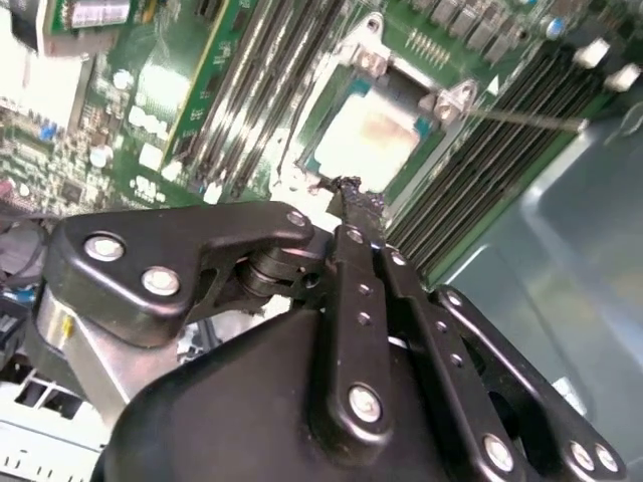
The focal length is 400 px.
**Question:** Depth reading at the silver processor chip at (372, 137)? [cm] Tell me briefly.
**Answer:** That's 20.0cm.

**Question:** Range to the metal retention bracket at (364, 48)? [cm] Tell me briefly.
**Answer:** The depth is 18.2cm.

